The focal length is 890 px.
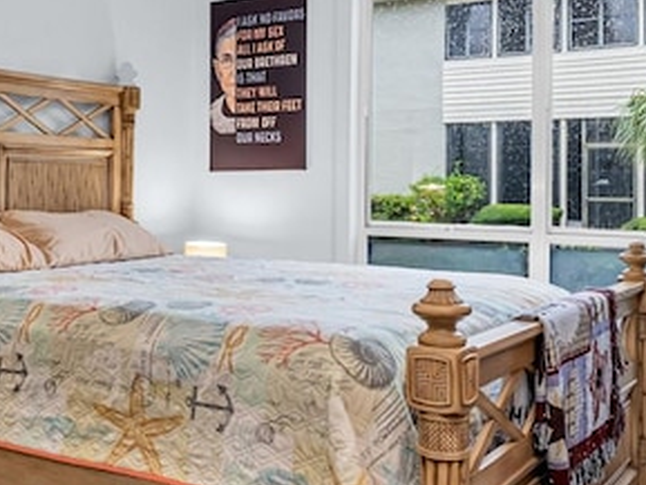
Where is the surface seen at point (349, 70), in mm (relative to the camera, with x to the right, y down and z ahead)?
(131, -893, 4621)

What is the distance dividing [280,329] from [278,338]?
24 millimetres

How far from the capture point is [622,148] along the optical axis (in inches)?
159

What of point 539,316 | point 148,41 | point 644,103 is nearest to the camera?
point 539,316

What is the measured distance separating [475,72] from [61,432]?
9.17 feet

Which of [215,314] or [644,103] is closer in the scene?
[215,314]

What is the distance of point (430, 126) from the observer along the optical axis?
4.52 meters

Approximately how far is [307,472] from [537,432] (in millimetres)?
634

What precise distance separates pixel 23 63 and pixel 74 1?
488mm

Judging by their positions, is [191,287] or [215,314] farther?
[191,287]

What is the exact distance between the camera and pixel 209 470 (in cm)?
210

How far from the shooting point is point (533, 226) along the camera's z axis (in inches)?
166

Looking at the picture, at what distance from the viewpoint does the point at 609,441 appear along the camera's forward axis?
263 centimetres

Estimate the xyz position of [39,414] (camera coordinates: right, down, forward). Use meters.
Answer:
(-0.79, 0.48, 2.41)

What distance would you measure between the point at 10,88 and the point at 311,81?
1607mm

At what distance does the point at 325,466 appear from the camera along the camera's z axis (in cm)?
193

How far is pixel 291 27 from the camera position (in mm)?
4725

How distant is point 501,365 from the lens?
2078 mm

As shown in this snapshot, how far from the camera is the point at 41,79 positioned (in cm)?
397

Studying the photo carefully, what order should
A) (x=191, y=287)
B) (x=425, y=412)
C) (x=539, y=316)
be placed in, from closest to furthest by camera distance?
(x=425, y=412), (x=539, y=316), (x=191, y=287)

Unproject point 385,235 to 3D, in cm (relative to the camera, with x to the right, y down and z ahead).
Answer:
(31, -4, 466)

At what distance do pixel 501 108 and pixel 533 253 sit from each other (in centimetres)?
69

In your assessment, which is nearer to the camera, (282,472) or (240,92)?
(282,472)
